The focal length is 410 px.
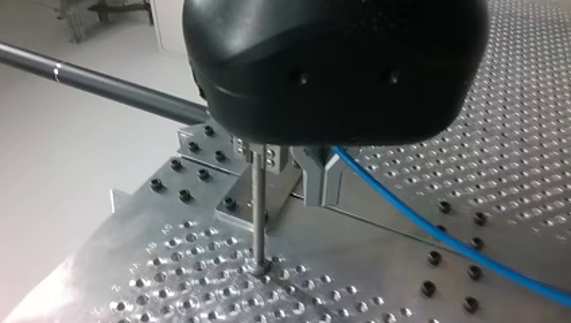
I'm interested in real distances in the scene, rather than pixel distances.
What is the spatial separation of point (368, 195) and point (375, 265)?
76 millimetres

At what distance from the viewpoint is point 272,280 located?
305 millimetres

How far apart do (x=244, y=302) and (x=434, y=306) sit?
137mm

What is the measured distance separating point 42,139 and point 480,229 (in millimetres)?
1585

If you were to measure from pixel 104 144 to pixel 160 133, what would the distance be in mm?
202

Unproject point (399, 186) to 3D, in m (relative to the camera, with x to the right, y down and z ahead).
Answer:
(0.104, 0.012, 0.389)

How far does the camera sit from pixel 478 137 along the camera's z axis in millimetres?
452

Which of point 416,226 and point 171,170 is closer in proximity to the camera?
point 416,226

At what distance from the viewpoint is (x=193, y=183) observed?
37.3 centimetres

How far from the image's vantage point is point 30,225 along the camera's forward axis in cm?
123.6

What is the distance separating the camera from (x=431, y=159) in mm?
421

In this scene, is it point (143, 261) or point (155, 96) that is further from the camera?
point (155, 96)

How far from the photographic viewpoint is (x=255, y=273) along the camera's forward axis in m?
0.307

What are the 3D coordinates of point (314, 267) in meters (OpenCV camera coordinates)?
(0.019, 0.072, 0.316)

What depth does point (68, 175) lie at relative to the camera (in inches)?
54.67

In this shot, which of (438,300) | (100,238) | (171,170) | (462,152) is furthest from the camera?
(462,152)

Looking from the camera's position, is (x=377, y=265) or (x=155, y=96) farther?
(x=155, y=96)

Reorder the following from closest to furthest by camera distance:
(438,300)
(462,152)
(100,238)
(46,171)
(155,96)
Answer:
(438,300)
(100,238)
(462,152)
(155,96)
(46,171)

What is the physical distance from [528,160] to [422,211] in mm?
152

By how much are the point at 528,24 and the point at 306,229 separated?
1.980 feet

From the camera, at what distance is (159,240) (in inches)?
12.83

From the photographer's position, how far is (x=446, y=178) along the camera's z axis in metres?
0.400

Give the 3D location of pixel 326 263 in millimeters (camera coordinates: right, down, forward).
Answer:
(28, 70, 319)
